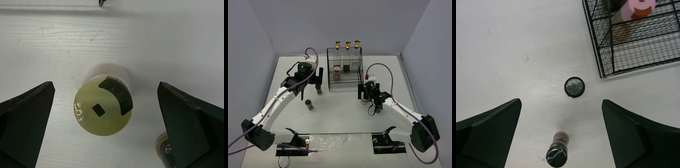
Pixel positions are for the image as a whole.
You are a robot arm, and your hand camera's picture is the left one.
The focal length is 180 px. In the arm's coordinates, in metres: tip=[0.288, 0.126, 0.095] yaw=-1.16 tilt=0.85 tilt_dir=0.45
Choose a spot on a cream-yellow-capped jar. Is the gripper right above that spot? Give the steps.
Cream-yellow-capped jar: pixel (104, 109)
Going straight down, the gripper lands at: (104, 85)
Error right in the image ≈ 0.000 m
Error up in the image ≈ -0.017 m
Image right, in the arm's axes = (cos(yaw), sin(yaw)) = (cos(-1.16), sin(-1.16)) = (0.399, -0.917)
Image up, in the arm's axes = (-sin(yaw), cos(yaw)) = (0.917, 0.399)
Move = error right * image right + error up * image up = 0.000 * (0.399, -0.917) + (-0.017) * (0.917, 0.399) = (-0.016, -0.007) m
Target = tip + move = (0.288, 0.126) + (-0.016, -0.007) = (0.272, 0.119) m
Length of the move = sqrt((-0.016)^2 + (-0.007)^2) = 0.017 m
Lined up (within 0.02 m)? 0.017 < 0.02, so yes
